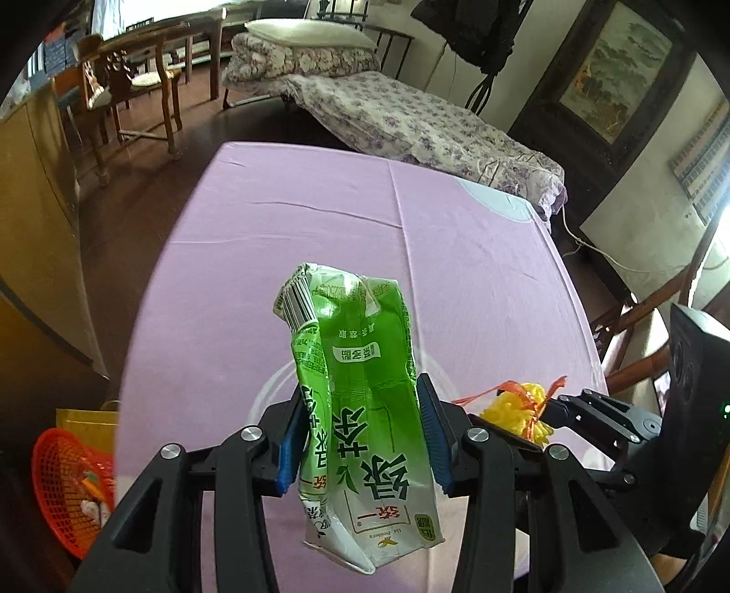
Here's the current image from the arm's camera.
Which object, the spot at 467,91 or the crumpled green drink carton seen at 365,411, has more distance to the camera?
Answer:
spot at 467,91
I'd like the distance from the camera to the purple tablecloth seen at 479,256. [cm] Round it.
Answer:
28
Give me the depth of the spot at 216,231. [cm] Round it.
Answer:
22
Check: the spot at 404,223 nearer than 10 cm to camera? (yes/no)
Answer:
No
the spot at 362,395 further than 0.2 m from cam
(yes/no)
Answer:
No
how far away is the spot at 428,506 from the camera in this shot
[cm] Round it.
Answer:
9
